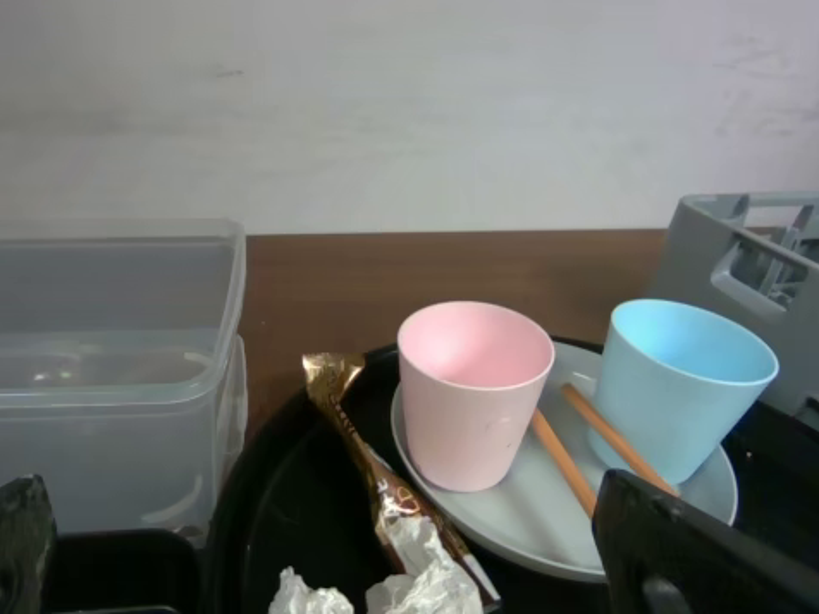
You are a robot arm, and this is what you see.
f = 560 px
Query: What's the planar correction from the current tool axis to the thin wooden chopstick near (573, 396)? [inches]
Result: It's 5.7 inches right and 4.7 inches down.
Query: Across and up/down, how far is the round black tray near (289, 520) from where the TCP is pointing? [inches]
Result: About 0.8 inches left and 6.2 inches down.
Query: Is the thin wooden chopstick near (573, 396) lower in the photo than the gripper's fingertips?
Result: No.
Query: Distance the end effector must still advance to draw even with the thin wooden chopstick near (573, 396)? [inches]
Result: Roughly 7.9 inches.
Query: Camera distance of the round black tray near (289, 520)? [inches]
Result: About 11.5 inches.
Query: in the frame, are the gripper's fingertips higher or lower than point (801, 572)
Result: The gripper's fingertips are higher in the frame.
